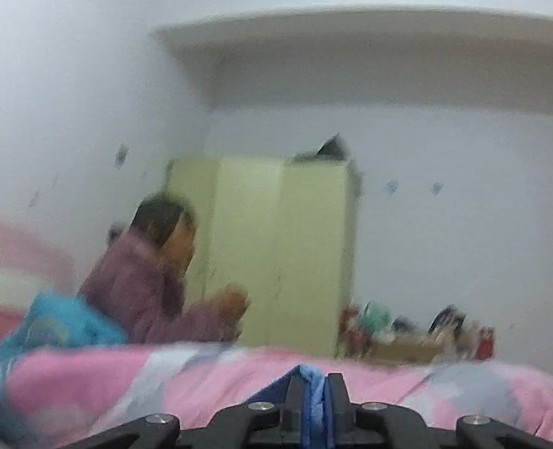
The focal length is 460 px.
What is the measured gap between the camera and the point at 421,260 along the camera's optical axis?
2.613 metres

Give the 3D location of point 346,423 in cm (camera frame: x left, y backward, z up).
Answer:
(-1.5, -9.3, -4.3)

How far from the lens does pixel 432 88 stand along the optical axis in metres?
2.860

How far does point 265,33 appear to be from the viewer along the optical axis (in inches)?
102.30

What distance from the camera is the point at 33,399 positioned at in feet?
2.578

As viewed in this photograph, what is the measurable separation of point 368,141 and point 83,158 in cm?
171.8

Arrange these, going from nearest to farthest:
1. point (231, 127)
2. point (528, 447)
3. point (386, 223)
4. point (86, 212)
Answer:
point (528, 447) < point (86, 212) < point (386, 223) < point (231, 127)

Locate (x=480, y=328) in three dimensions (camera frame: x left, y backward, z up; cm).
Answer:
(-112.1, -234.3, -55.5)

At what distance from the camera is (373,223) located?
275.1 centimetres

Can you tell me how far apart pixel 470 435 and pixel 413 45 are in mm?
3200

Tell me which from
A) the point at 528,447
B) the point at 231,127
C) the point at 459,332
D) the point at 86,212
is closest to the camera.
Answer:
the point at 528,447

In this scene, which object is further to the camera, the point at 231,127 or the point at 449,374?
the point at 231,127

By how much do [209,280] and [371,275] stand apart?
3.055ft

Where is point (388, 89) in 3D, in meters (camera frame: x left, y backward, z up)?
(-0.723, -2.942, 0.903)

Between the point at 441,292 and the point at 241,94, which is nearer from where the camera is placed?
the point at 441,292

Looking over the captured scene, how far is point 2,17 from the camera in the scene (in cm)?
148.3

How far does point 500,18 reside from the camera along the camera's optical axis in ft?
6.863

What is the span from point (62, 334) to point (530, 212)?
8.293 ft

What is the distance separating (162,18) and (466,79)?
195.0cm

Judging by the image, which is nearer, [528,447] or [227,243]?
[528,447]

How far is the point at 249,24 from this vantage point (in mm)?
2530

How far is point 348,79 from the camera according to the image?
304.4 cm

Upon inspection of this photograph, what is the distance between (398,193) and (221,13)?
149.5cm
